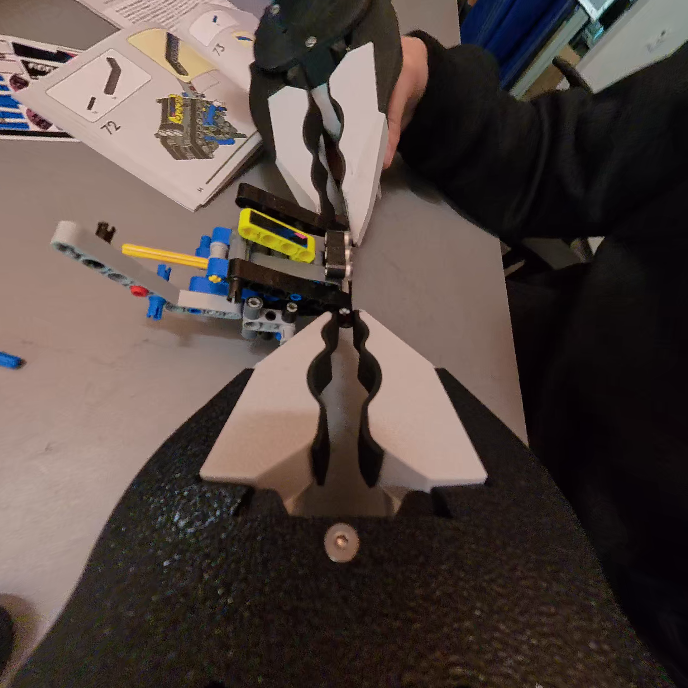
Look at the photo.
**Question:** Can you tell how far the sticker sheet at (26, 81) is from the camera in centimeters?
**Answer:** 16.3 centimeters

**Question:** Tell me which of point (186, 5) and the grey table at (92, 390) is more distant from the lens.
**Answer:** Point (186, 5)

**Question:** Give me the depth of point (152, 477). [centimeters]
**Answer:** 6.4 centimeters

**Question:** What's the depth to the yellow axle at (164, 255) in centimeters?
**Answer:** 11.6 centimeters

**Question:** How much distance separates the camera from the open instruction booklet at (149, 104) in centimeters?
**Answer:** 18.3 centimeters

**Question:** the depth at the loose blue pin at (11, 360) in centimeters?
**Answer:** 11.1 centimeters

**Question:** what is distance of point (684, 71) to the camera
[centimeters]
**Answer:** 23.2 centimeters

